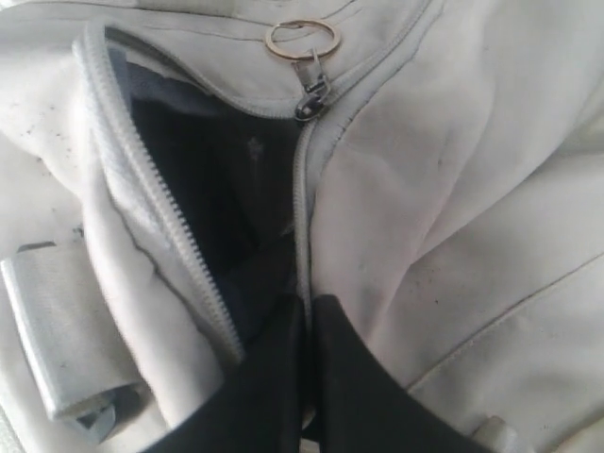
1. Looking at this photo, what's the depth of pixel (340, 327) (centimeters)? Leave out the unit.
9.7
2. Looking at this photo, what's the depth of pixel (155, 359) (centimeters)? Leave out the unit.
9.4
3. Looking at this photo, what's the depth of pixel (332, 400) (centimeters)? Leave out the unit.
7.3
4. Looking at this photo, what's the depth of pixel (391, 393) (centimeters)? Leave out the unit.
7.4
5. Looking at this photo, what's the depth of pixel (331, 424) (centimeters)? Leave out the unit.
6.6
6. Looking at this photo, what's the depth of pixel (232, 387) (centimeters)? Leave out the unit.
7.7
